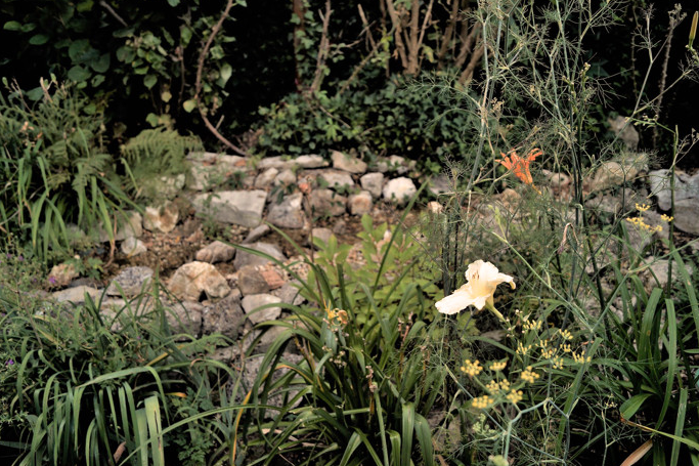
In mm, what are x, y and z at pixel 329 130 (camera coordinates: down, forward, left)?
(-679, 3940, 136)

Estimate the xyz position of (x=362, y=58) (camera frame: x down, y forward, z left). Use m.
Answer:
(-1.32, 4.50, -0.10)

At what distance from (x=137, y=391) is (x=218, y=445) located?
0.37 metres

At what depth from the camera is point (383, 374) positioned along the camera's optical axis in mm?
1896

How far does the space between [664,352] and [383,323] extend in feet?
3.17

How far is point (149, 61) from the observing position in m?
3.71

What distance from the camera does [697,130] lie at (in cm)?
380

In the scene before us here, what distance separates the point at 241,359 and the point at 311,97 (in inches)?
91.8

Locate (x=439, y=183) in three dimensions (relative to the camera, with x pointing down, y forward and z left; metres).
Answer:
(-0.33, 3.94, -0.60)

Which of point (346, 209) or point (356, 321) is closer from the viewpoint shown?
point (356, 321)

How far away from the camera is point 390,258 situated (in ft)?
7.91

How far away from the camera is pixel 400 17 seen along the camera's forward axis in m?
4.21

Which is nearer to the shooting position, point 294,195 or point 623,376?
point 623,376

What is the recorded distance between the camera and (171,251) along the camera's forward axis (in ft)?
11.1

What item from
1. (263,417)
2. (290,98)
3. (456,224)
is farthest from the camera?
(290,98)

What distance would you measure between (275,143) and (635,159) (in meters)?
2.73

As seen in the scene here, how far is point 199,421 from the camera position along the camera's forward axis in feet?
7.28

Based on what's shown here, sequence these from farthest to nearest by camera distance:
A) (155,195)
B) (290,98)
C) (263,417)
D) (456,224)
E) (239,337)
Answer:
(290,98), (155,195), (239,337), (263,417), (456,224)

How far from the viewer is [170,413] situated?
2.21 m

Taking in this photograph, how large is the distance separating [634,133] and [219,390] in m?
3.33

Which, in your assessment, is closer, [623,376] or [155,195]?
[623,376]

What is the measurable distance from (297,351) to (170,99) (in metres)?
2.26

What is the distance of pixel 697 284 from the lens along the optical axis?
94.1 inches
